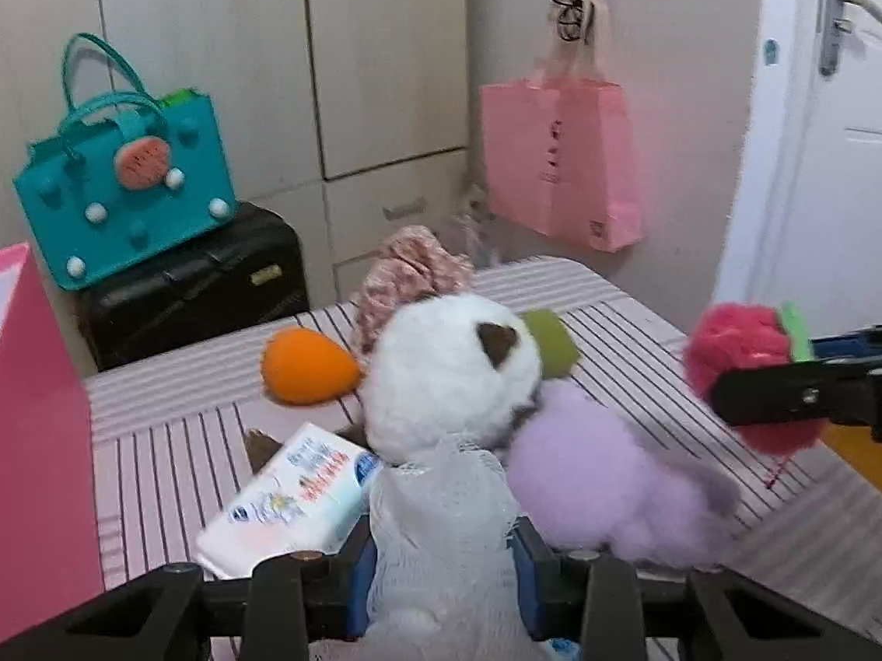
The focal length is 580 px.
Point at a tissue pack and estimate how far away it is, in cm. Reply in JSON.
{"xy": [287, 506], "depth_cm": 22.4}
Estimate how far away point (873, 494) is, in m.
0.24
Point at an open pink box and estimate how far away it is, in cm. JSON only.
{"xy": [22, 475], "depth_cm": 16.0}
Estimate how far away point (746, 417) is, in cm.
15.8
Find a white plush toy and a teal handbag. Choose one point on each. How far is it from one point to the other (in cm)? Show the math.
White plush toy: at (454, 382), depth: about 23.4 cm
Teal handbag: at (124, 180), depth: about 64.0 cm
Offset across the image: about 49.8 cm
Depth offset = 64.0 - 23.4 = 40.6 cm
Total distance = sqrt(offset across the image^2 + depth offset^2) = sqrt(49.8^2 + 40.6^2) = 64.3 cm
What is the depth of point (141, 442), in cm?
28.6
